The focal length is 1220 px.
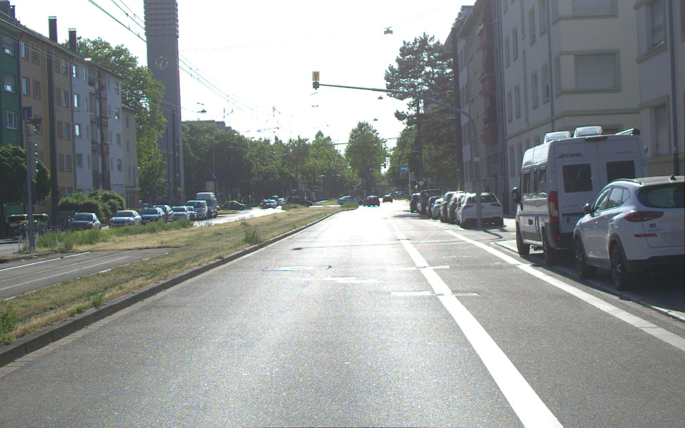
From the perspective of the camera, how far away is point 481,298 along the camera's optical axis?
18.1 meters

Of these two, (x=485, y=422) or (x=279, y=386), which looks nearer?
(x=485, y=422)

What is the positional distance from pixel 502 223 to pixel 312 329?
38.2 metres

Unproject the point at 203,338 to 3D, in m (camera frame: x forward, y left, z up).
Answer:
(13.05, 1.46, -1.37)

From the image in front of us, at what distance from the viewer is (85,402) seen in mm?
8965

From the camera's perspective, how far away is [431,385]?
9.84 meters

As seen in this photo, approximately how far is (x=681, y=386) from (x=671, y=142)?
1041 inches

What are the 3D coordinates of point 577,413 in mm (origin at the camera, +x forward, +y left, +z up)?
(8530, -1653, -1417)

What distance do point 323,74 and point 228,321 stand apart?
35.9 meters

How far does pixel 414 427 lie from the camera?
805cm

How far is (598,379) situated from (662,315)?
582cm

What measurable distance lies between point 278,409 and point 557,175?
636 inches

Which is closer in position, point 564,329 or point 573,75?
point 564,329

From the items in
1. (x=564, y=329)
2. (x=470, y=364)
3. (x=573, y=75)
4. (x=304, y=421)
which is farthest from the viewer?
(x=573, y=75)

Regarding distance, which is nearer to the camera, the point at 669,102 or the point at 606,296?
the point at 606,296

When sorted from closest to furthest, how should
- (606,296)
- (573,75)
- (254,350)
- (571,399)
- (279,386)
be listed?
(571,399), (279,386), (254,350), (606,296), (573,75)

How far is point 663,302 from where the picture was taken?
16.7 meters

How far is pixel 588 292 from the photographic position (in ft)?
62.5

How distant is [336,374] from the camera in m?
10.5

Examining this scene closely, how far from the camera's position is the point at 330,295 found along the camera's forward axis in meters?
18.6

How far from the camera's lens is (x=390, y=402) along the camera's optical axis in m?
8.98

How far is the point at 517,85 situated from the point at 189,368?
6287 cm

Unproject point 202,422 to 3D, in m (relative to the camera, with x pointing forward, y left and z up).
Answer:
(8.25, 0.93, -1.43)
